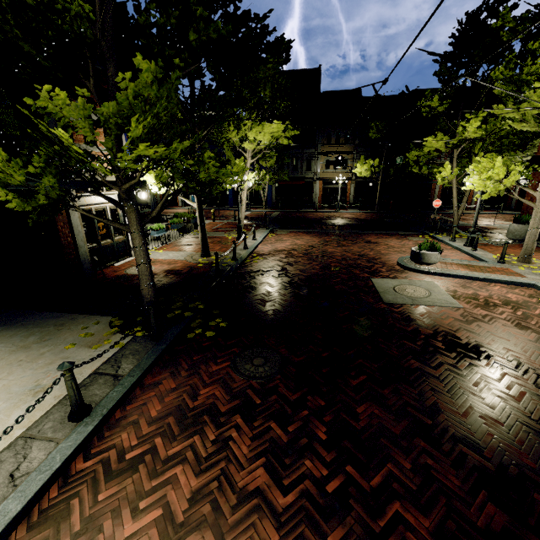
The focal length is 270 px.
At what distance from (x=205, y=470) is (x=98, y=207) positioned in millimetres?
9951

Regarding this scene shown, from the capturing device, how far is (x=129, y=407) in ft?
13.7

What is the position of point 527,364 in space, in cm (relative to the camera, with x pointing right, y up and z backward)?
(484, -178, -507)

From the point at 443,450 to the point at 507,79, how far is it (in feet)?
42.2

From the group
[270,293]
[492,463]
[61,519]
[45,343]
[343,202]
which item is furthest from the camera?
[343,202]

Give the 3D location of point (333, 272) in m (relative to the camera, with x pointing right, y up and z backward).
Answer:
(2.41, -0.08, -10.21)

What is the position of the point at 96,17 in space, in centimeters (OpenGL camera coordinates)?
(-281, 409, -437)

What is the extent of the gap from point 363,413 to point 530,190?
11.5 meters

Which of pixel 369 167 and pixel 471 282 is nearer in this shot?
pixel 471 282

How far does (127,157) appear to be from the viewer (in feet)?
13.0

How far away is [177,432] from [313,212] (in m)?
27.0

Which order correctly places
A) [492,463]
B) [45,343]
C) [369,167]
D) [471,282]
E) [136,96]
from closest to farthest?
[492,463]
[136,96]
[45,343]
[471,282]
[369,167]

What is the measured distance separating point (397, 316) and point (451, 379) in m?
2.26

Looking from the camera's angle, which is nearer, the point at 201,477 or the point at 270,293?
the point at 201,477

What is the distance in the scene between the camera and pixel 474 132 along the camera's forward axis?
512 inches

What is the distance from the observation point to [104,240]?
34.3 feet

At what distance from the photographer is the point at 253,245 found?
44.9 feet

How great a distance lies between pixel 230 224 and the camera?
2034 centimetres

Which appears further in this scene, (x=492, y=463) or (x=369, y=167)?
(x=369, y=167)

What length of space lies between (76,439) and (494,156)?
50.6 ft

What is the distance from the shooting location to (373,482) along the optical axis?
123 inches

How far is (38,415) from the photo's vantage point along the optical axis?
3.88m

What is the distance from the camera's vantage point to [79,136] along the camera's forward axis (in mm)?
8898
